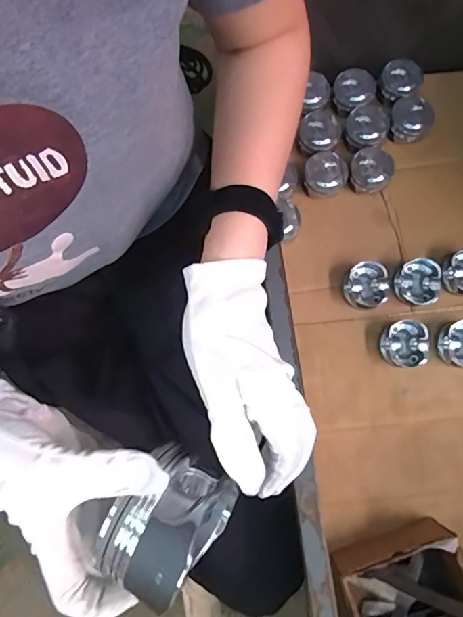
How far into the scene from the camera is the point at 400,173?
3.249 feet

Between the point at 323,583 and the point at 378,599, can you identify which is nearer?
the point at 323,583

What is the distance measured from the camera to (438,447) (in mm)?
829

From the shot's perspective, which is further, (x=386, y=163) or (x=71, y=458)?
(x=386, y=163)

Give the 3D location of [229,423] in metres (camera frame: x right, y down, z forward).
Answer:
(-0.001, 0.070, 0.282)

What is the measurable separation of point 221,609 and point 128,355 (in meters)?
0.623

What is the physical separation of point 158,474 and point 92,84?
211 mm

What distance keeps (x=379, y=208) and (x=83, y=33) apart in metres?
0.781

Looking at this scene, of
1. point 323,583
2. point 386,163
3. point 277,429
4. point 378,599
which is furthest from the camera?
point 386,163

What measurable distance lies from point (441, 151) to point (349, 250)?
13.02 inches

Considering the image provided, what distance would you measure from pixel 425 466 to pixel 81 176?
824mm

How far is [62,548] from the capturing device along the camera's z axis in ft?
0.918

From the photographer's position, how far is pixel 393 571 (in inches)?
29.72

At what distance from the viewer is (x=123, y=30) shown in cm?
20.6

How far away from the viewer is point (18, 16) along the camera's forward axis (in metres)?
0.172

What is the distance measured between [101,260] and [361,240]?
63.8 cm

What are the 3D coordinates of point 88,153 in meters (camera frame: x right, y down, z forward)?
(-0.074, -0.080, 0.229)

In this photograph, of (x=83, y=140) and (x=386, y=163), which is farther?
(x=386, y=163)

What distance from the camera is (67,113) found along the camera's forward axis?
0.208 meters

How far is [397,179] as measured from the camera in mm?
994

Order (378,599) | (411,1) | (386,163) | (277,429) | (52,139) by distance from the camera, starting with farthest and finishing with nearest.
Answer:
(411,1) → (386,163) → (378,599) → (277,429) → (52,139)

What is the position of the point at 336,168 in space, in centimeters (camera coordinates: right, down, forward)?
(20.7, -27.5, 85.1)

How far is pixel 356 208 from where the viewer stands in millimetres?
883
